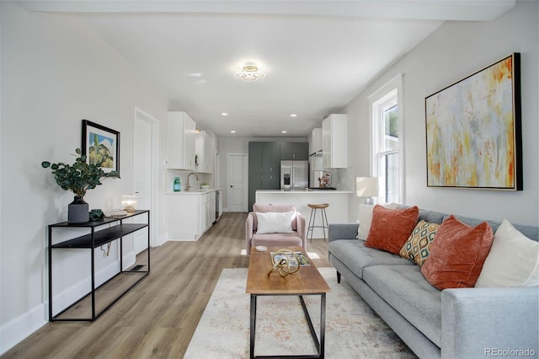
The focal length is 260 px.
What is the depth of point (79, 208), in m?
2.223
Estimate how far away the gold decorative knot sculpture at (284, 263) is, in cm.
197.7
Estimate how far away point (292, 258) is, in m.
2.268
